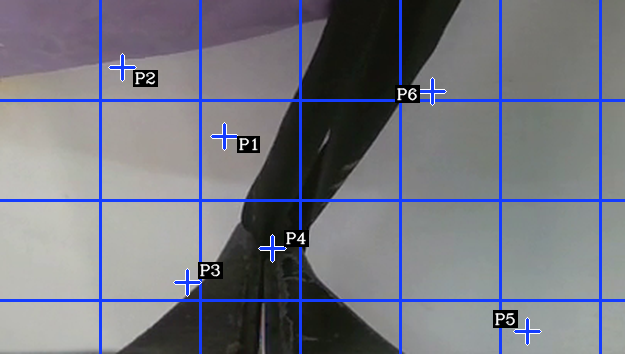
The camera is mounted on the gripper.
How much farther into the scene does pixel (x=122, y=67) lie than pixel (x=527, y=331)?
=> Estimated 0.071 m.
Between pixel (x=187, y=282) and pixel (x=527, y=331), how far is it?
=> It's about 0.125 m.
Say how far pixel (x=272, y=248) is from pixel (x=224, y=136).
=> It's about 0.073 m.
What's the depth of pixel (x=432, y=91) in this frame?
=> I'd say 0.143 m.
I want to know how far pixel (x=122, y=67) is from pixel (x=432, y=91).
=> I'd say 0.118 m.
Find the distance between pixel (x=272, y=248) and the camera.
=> It's 0.127 m away.
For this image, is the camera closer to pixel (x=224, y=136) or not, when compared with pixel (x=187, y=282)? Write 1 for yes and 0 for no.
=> 1
